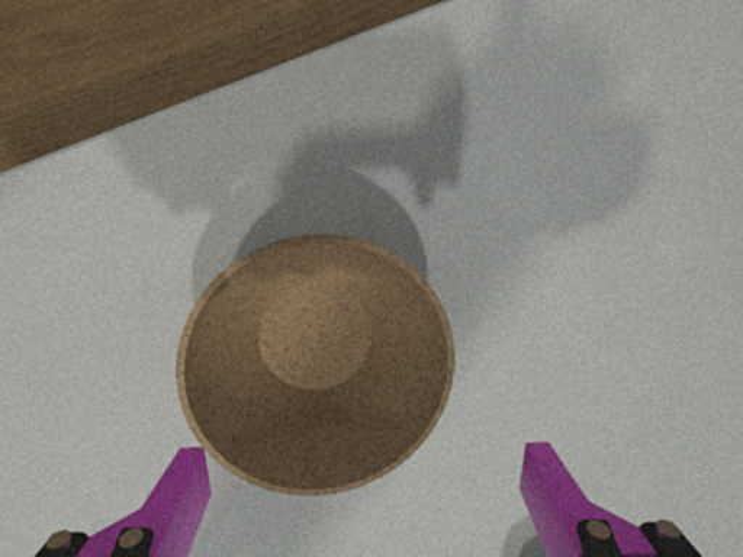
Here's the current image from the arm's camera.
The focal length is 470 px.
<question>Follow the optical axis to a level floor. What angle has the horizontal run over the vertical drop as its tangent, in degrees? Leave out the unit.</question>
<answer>15</answer>
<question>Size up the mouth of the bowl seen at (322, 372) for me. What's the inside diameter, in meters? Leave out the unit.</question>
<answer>0.11</answer>
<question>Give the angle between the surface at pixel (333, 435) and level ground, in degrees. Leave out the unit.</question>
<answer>59</answer>
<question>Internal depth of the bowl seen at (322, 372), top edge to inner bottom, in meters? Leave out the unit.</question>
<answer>0.05</answer>
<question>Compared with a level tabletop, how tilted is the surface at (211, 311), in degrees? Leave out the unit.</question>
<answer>68</answer>
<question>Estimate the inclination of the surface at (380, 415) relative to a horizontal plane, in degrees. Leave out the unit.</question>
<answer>60</answer>
